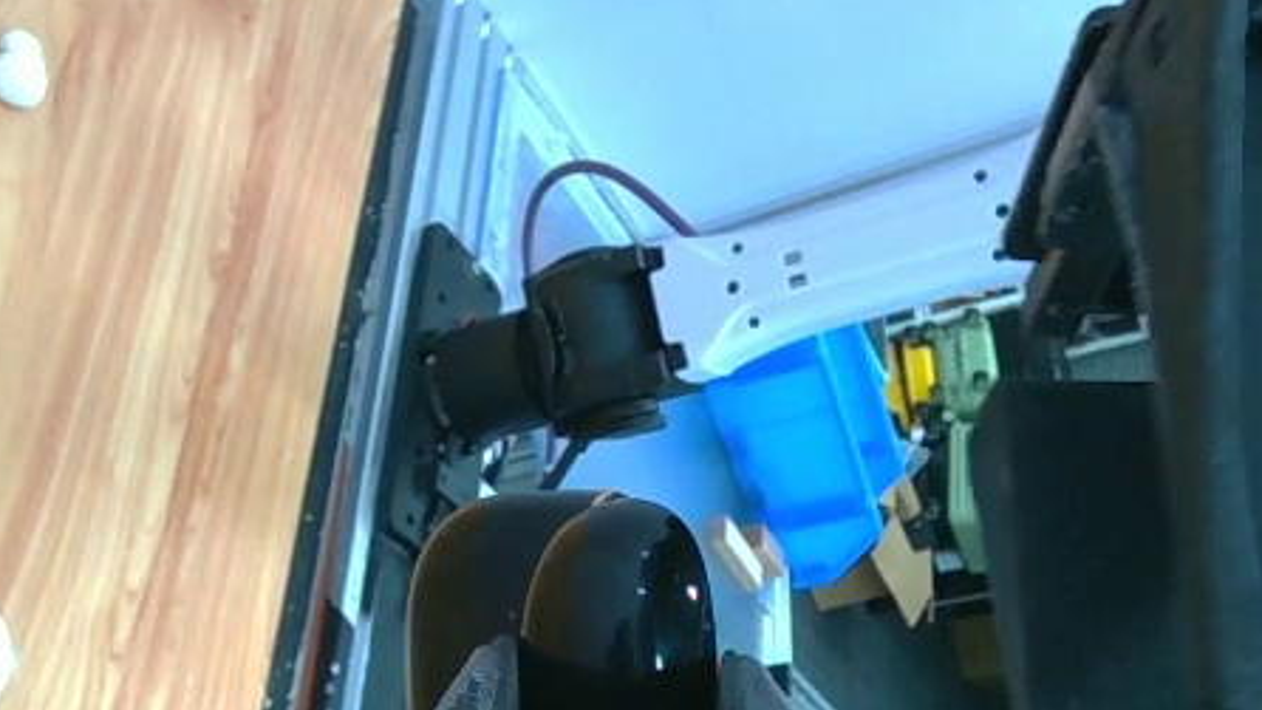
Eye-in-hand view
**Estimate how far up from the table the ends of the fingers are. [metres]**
0.283

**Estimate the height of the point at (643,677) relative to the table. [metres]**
0.291

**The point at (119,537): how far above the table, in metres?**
0.000

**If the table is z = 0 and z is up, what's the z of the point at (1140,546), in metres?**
0.341

